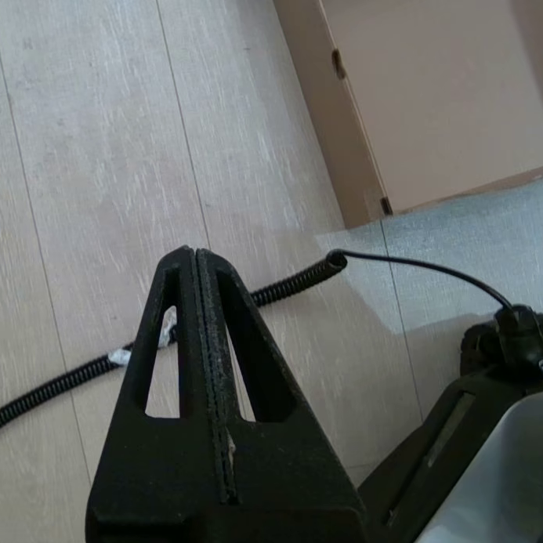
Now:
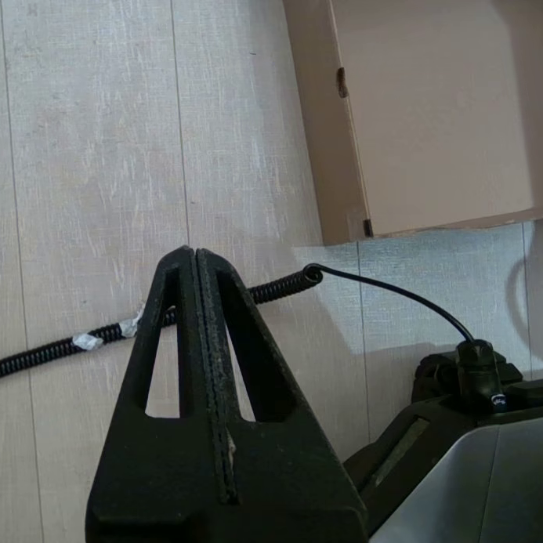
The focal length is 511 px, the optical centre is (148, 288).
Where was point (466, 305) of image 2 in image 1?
[506, 270]
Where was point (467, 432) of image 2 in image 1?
[516, 402]
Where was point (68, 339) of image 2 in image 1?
[104, 356]
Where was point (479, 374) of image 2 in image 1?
[522, 341]
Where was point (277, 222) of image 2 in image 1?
[296, 213]
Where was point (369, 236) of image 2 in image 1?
[389, 213]
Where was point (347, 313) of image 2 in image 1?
[380, 294]
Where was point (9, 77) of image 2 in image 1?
[14, 112]
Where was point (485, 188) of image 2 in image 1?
[508, 146]
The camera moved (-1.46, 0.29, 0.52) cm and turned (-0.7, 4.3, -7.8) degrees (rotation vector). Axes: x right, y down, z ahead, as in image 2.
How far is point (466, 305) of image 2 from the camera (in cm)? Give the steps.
Match in image 1: (506, 270)
Lens distortion: too large to triangulate
Depth ≈ 62.3 cm
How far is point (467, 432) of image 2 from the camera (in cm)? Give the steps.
Match in image 1: (516, 402)
Lens distortion: too large to triangulate
Depth ≈ 36.5 cm
